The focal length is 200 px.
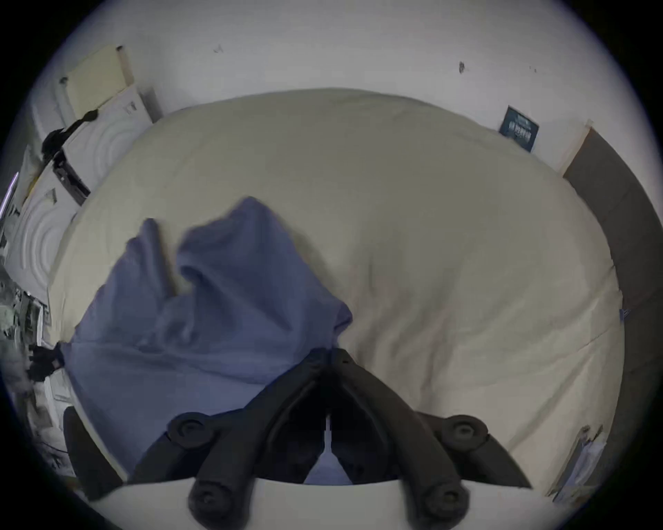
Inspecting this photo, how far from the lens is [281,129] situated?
12.86 inches

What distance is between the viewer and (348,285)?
18.0cm

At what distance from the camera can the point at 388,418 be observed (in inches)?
1.97

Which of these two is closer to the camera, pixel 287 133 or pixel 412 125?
pixel 287 133

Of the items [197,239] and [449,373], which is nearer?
[449,373]

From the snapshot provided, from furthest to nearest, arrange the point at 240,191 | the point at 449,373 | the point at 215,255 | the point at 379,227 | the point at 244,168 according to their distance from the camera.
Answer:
the point at 244,168
the point at 240,191
the point at 379,227
the point at 215,255
the point at 449,373

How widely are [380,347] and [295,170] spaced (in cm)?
24.5

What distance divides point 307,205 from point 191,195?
0.633 feet

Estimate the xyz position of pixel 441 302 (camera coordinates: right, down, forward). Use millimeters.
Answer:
(108, 36, 172)

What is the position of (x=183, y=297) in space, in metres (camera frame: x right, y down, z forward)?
(-0.150, 0.033, 0.161)

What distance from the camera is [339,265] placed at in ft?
0.622

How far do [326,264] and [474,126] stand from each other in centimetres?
70.6

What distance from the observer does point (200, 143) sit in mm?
332

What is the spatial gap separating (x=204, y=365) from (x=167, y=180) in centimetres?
35.0

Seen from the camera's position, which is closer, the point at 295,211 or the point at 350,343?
the point at 350,343

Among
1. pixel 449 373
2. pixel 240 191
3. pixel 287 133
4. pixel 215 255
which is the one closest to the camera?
pixel 449 373

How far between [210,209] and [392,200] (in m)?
0.238

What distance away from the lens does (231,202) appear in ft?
0.752

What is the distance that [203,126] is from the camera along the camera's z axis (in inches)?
15.64

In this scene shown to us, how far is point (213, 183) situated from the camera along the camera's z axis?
25.1 cm

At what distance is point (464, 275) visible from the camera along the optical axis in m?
0.183

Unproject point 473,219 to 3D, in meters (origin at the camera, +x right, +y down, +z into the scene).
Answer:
(0.194, -0.063, 0.218)

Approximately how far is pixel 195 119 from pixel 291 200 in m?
0.652
